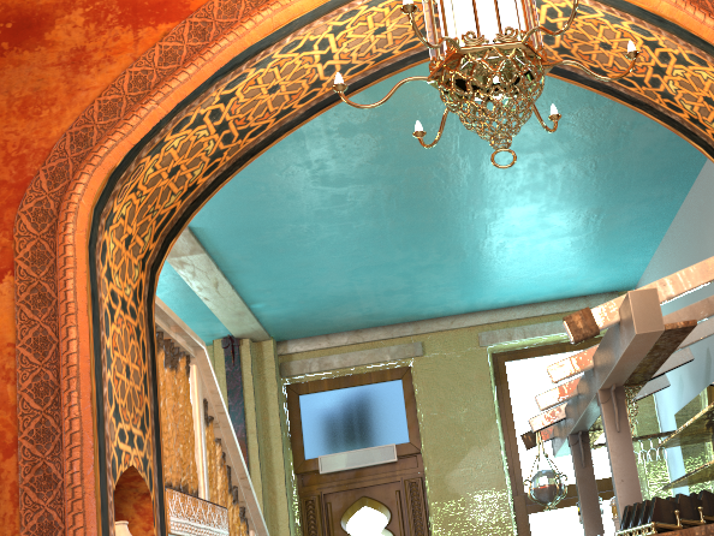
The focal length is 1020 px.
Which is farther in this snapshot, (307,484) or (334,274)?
(307,484)

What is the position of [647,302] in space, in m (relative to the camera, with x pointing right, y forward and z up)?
(1.64, 5.66, -0.19)

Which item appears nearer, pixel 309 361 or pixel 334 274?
pixel 334 274

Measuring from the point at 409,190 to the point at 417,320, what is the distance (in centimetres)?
424

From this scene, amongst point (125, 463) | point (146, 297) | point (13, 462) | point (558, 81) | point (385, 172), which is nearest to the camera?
point (13, 462)

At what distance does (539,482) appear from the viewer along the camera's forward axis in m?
9.09

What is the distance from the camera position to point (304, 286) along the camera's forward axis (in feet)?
36.0

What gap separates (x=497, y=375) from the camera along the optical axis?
12.7 metres

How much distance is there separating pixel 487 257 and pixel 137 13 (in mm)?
5909

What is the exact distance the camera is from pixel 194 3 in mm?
5507

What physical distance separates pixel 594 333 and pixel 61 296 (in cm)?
289

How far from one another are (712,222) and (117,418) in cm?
571

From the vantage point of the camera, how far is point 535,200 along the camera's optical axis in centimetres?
932

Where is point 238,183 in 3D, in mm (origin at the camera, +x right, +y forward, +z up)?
(-881, 8311, 649)

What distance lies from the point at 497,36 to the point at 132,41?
216 centimetres

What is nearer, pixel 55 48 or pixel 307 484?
pixel 55 48

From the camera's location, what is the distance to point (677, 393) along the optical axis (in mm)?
11029

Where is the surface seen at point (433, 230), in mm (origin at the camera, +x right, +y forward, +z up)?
(719, 9787, 358)

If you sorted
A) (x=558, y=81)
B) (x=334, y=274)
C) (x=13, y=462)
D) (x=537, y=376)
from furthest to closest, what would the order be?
(x=537, y=376) > (x=334, y=274) > (x=558, y=81) > (x=13, y=462)

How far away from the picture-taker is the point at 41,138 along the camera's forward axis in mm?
5345

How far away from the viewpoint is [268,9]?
5361 millimetres

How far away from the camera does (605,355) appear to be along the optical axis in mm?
6726

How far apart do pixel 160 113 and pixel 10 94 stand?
2.34 ft
